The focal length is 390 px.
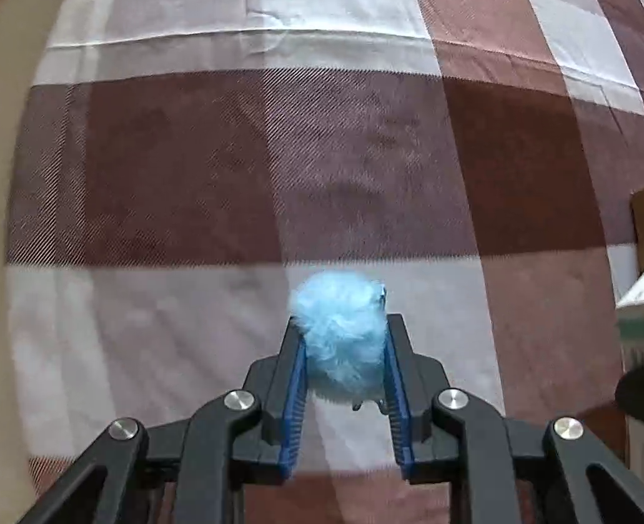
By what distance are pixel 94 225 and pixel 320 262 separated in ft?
0.39

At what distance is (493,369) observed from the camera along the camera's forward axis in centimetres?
19.0

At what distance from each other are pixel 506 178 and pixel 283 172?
126 millimetres

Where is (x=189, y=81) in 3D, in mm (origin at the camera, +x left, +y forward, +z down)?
(74, 186, -97)

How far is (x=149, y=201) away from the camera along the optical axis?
7.06 inches

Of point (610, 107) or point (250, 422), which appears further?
point (610, 107)

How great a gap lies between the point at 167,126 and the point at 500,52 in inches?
8.40

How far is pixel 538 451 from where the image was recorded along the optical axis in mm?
64

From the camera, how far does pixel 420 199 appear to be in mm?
194

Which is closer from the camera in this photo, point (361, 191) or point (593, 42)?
point (361, 191)

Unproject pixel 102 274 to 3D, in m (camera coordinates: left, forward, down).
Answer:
(0.112, 0.174, 0.008)

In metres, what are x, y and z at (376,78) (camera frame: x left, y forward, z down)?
(-0.030, 0.197, -0.102)

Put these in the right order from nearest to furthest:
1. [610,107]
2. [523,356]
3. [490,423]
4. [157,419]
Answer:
[490,423] < [157,419] < [523,356] < [610,107]

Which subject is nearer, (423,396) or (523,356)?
(423,396)

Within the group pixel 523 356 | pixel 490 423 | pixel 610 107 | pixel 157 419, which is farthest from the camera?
pixel 610 107

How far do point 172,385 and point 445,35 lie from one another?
25.5cm

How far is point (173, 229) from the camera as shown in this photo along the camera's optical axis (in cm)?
18.0

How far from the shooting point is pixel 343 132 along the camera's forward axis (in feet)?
0.63

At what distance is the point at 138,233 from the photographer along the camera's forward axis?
0.18 m

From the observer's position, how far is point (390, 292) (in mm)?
188

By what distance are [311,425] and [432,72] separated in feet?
0.67

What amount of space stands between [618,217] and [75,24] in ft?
1.28

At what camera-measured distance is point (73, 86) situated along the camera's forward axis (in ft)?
0.58
